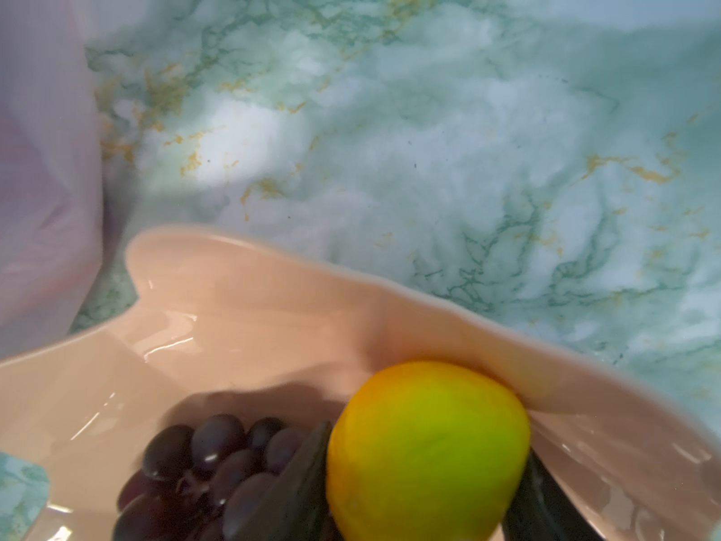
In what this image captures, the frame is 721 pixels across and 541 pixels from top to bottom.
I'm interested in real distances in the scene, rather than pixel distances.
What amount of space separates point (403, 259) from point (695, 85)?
0.11 metres

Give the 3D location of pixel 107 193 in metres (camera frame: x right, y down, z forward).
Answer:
(-0.120, -0.035, 0.169)

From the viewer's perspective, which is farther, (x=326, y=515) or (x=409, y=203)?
(x=409, y=203)

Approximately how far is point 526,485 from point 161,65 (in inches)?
7.62

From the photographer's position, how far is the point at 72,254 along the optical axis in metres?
0.15

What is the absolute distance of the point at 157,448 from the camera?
12.7 cm

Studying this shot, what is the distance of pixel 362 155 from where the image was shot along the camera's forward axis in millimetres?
118

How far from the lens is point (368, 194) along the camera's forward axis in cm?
12.0

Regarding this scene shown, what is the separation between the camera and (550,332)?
10.5 cm

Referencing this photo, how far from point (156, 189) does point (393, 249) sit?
0.12m

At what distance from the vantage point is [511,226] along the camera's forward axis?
103 mm

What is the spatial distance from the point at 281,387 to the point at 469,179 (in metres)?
0.11

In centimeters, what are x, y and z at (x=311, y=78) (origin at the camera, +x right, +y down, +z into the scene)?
(-1.8, -6.9, 11.9)

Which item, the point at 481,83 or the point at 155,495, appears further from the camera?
the point at 155,495

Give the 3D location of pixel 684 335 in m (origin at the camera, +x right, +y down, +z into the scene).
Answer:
(0.113, 0.022, 0.088)

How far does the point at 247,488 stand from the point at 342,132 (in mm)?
120

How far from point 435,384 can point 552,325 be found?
0.06 m

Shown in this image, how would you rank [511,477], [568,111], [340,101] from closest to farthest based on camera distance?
[511,477]
[568,111]
[340,101]

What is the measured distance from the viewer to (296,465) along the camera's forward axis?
0.08m

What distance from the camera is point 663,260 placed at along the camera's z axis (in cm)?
8.6

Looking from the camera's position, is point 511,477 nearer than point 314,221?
Yes

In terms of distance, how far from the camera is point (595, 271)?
0.312 ft

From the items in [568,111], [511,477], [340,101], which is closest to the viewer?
[511,477]
